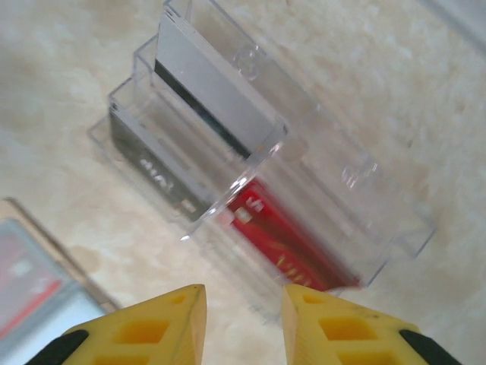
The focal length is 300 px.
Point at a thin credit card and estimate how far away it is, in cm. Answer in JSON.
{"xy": [302, 258], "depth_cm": 18.7}
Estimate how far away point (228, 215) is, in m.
0.199
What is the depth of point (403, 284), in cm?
26.9
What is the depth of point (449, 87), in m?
0.327
